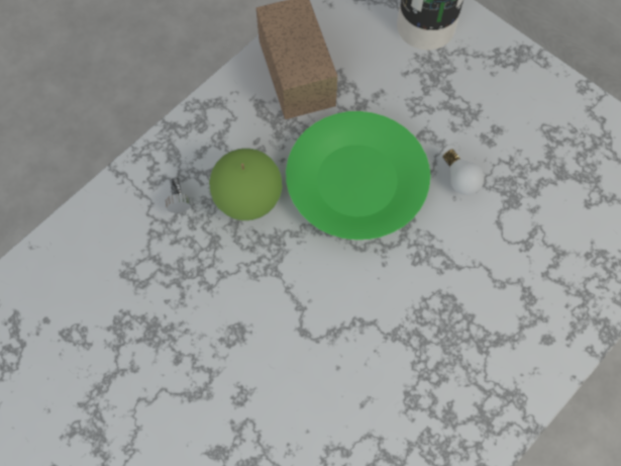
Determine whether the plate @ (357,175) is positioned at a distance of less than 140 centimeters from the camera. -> yes
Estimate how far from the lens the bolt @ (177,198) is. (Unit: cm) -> ~92.1 centimeters
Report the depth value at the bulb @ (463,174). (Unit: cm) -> ~92.5 centimeters
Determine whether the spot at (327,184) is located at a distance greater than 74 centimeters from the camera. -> yes
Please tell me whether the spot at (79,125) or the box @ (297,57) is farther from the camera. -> the spot at (79,125)
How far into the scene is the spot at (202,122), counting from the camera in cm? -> ~99.3 centimeters
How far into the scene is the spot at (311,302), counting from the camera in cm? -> ~90.3 centimeters
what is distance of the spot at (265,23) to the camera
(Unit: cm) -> ~96.9 centimeters
